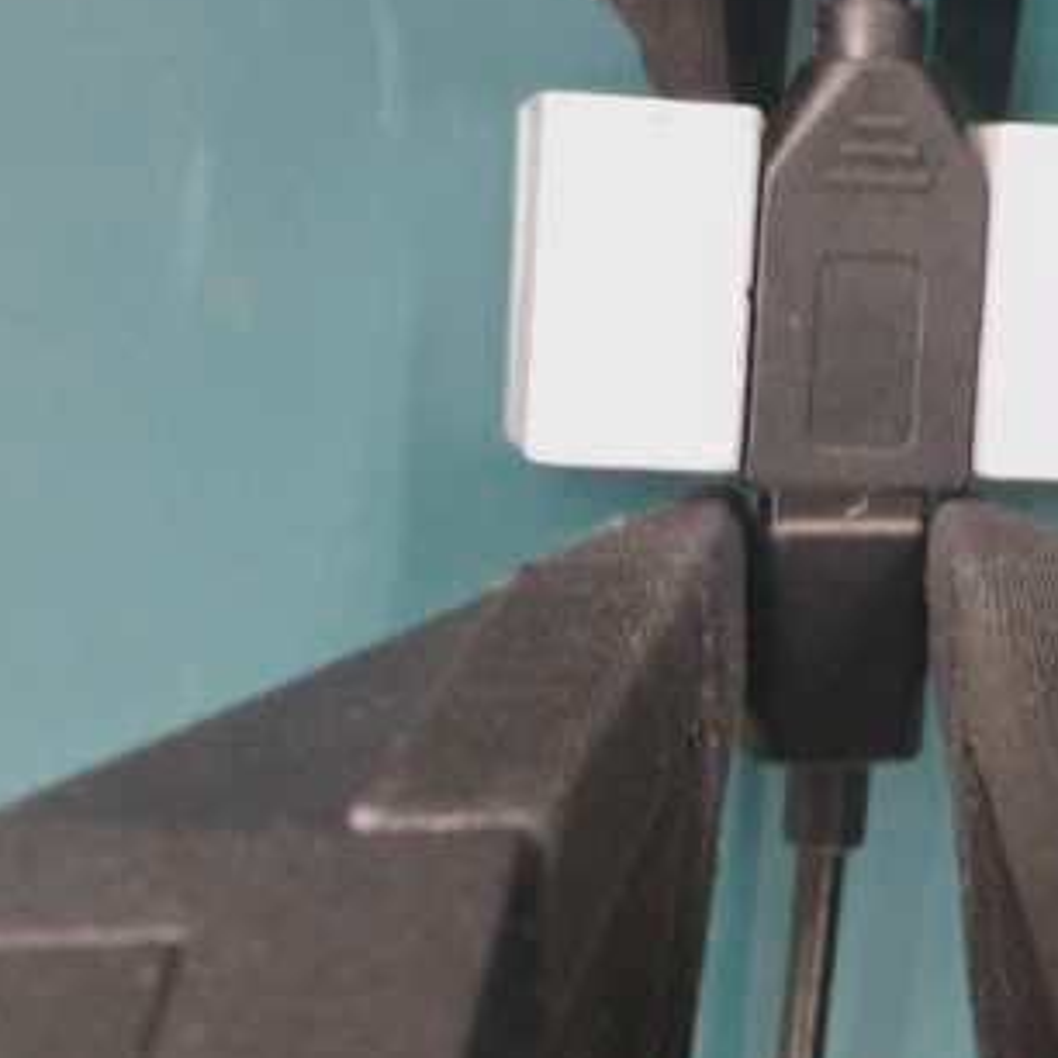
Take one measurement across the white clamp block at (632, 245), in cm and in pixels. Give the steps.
True span ≈ 2.7 cm
Opposite edges: (619, 469), (642, 97)
Span in pixels = sqrt((642 - 619)^2 + (469 - 97)^2) = 373 px
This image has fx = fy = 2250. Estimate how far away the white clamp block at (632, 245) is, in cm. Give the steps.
Distance = focal length * true span / span in pixels = 2250 * 2.7 / 373 = 16.3 cm
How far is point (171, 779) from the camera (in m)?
0.09
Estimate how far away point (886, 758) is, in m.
0.17
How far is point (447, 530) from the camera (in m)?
0.17
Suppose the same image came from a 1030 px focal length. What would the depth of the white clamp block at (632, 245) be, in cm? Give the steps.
Distance = focal length * true span / span in pixels = 1030 * 2.7 / 373 = 7.5 cm
